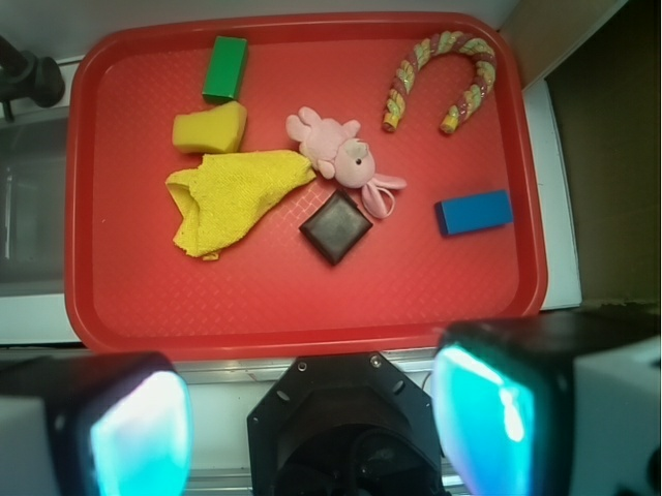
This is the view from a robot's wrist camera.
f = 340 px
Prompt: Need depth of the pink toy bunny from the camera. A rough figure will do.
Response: 261 millimetres

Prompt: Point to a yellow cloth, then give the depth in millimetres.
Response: (228, 202), 263 millimetres

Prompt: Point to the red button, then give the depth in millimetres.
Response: The camera can't see the red button from here.

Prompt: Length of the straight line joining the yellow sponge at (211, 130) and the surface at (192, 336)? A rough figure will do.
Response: 167 millimetres

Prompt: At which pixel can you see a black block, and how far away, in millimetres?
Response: (335, 228), 264 millimetres

